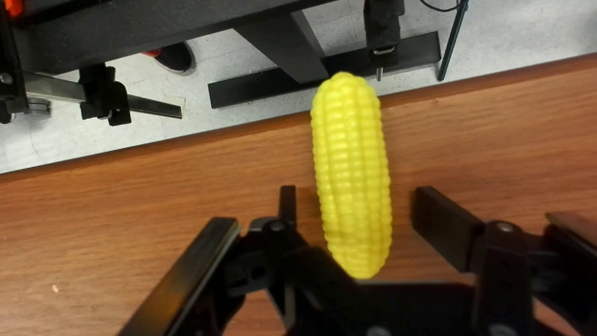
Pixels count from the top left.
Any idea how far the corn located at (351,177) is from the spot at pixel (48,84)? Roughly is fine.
Looks like 10 in.
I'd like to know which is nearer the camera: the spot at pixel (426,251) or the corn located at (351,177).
That's the corn located at (351,177).
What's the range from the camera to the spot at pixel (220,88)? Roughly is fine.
Depth: 36 in.
